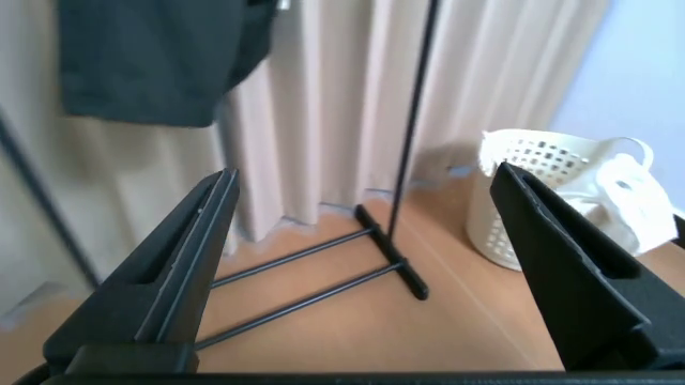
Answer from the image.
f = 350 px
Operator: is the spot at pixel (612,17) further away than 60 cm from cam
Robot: Yes
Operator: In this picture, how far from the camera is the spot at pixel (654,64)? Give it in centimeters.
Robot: 116.7
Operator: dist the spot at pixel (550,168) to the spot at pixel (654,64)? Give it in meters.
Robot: 0.481
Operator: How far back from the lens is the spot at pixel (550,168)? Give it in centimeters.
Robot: 118.8
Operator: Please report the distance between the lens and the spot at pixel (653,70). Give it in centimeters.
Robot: 117.3
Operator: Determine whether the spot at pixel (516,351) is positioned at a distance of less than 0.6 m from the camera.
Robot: No
